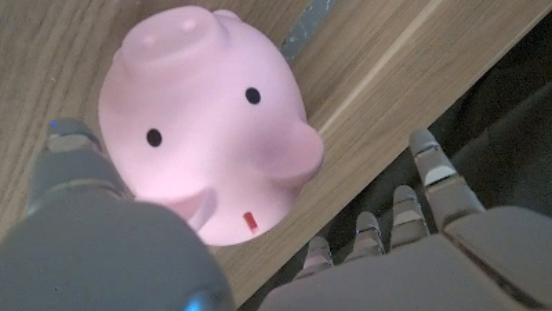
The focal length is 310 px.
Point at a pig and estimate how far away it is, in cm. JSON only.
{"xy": [202, 109], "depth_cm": 14.3}
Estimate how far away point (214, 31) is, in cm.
14.7
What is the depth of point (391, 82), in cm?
33.4
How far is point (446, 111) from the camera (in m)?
0.440
